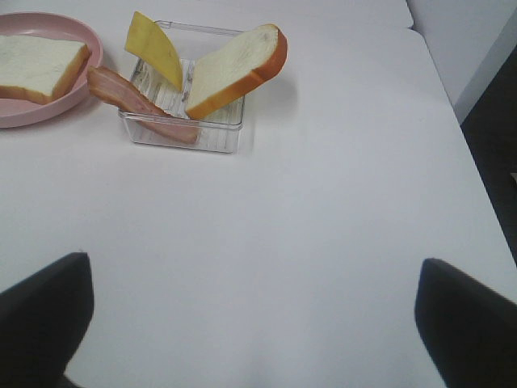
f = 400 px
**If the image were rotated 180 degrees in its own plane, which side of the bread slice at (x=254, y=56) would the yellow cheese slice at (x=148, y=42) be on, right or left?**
right

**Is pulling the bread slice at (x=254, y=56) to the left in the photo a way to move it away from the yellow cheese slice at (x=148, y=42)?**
no

